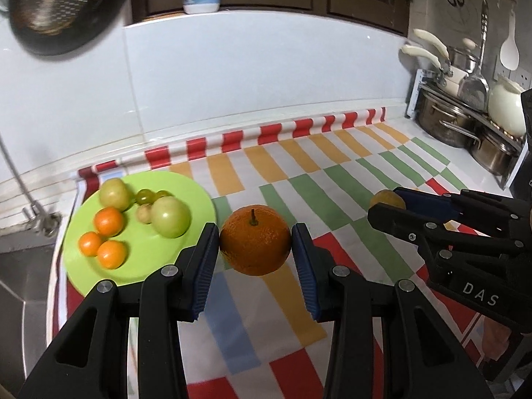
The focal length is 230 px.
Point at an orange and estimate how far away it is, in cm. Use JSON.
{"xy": [254, 242], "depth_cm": 10.8}
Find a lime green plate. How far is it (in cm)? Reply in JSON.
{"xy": [150, 251], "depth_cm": 23.5}
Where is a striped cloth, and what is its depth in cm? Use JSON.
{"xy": [256, 341], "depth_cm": 16.1}
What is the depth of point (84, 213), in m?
0.255
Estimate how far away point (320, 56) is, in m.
0.390
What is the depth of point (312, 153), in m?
0.406
